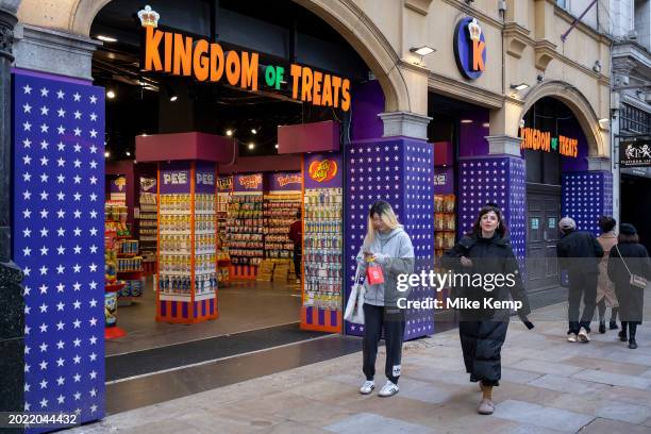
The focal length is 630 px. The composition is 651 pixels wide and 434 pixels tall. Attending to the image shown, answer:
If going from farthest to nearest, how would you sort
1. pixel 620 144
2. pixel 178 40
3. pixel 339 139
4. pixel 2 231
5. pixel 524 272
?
pixel 620 144 > pixel 524 272 > pixel 339 139 > pixel 178 40 > pixel 2 231

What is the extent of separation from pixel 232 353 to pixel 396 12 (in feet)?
16.9

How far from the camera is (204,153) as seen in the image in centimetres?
1006

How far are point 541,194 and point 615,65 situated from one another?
13.8 feet

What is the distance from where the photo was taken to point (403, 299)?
5961mm

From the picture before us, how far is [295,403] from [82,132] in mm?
3015

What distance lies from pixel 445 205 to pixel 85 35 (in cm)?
817

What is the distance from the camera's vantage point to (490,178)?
38.9 ft

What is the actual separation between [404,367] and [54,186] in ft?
14.1

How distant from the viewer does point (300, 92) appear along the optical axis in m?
7.88

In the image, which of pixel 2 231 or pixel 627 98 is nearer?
pixel 2 231

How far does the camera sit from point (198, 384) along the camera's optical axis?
654 cm

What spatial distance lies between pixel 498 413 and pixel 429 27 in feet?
20.1

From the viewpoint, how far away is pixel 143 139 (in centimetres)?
1035

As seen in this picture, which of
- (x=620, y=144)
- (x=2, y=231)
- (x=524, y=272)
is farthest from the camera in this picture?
(x=620, y=144)

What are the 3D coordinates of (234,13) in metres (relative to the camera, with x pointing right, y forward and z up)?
(-1.08, 7.52, 2.42)

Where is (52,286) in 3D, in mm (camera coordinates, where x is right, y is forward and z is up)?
(-2124, 4922, -542)

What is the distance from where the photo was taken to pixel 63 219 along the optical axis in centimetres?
497

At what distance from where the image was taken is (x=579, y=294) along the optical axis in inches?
338

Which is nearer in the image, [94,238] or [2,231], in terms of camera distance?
[2,231]

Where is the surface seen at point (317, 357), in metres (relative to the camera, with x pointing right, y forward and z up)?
(-0.10, 7.79, -1.74)

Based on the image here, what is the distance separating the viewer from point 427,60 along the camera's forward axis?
9.46 m

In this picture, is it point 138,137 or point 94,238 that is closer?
point 94,238
